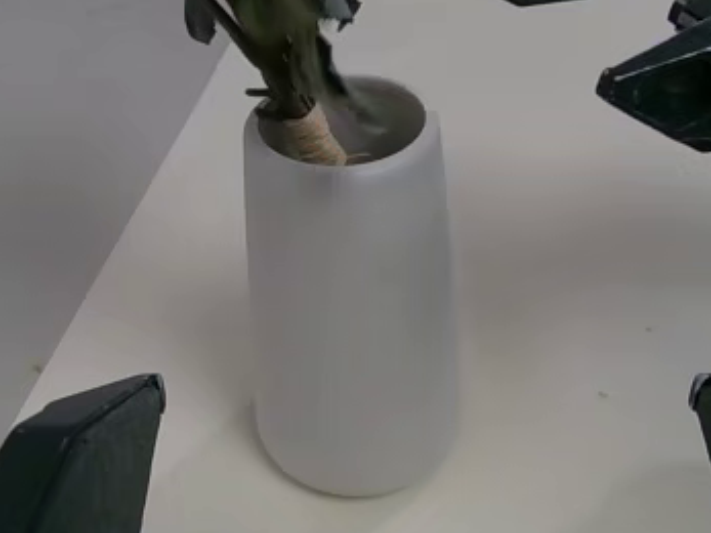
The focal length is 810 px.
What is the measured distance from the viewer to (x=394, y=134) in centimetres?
23.7

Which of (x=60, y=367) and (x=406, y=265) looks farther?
(x=60, y=367)

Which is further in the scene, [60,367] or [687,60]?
[60,367]

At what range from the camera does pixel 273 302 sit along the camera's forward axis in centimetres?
25.0

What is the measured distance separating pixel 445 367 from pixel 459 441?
2.01 inches

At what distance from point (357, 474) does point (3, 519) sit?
0.739ft

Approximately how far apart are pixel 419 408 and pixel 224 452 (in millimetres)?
91

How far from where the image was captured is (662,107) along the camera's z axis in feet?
0.505

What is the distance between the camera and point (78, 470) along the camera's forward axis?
0.239 feet

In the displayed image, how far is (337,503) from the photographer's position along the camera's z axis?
0.298m

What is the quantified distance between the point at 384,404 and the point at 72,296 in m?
0.205

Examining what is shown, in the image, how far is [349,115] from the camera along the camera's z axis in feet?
0.734

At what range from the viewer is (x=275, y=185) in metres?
0.224

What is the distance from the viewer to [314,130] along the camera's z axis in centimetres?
21.9

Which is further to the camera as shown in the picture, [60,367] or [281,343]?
[60,367]

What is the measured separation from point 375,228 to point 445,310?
0.054m

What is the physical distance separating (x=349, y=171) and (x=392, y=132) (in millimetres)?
30

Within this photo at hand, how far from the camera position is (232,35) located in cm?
20.0

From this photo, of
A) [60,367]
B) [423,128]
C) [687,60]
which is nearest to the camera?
[687,60]

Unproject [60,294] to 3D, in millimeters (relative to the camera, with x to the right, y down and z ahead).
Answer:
(-148, 14, 402)

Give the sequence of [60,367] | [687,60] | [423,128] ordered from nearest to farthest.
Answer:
[687,60] → [423,128] → [60,367]

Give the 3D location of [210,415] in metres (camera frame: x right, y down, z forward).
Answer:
(-0.061, 0.063, 0.335)

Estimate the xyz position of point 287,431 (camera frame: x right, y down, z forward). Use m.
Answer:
(-0.024, 0.058, 0.278)
